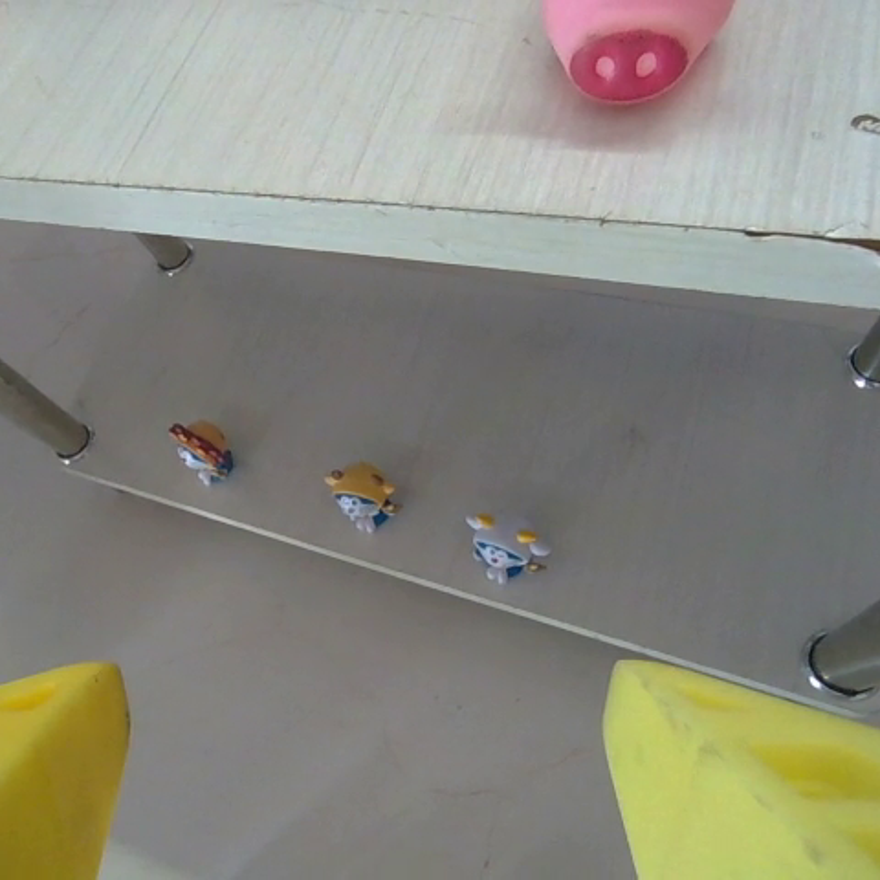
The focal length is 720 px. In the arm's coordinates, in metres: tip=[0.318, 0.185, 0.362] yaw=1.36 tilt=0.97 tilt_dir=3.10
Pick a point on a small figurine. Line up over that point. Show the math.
Small figurine: at (362, 490)
Spot straight below the gripper: (520, 787)
Gap right in the image ≈ -0.063 m
Gap up in the image ≈ 0.140 m
Image right, in the arm's axes = (cos(yaw), sin(yaw)) = (cos(1.36), sin(1.36)) = (0.209, 0.978)
Image up, in the arm's axes = (-sin(yaw), cos(yaw)) = (-0.978, 0.209)
Move = gap right × image right + gap up × image up = -0.063 × (0.209, 0.978) + 0.140 × (-0.978, 0.209) = (-0.150, -0.032) m
New position = tip + move = (0.318, 0.185) + (-0.150, -0.032) = (0.168, 0.153) m
Distance to move = √((-0.150)² + (-0.032)²) = 0.153 m
Lined up before moving (within 0.02 m)? 0.153 ≥ 0.02, so no
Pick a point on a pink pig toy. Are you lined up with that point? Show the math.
Pink pig toy: at (626, 50)
Spot straight below the gripper: (520, 787)
Gap right in the image ≈ 0.047 m
Gap up in the image ≈ 0.096 m
Image right, in the arm's axes = (cos(yaw), sin(yaw)) = (cos(1.36), sin(1.36)) = (0.209, 0.978)
Image up, in the arm's axes = (-sin(yaw), cos(yaw)) = (-0.978, 0.209)
Move = gap right × image right + gap up × image up = 0.047 × (0.209, 0.978) + 0.096 × (-0.978, 0.209) = (-0.084, 0.066) m
New position = tip + move = (0.318, 0.185) + (-0.084, 0.066) = (0.234, 0.251) m
Distance to move = √((-0.084)² + 0.066²) = 0.107 m
Lined up (within 0.02 m)? 0.107 ≥ 0.02, so no
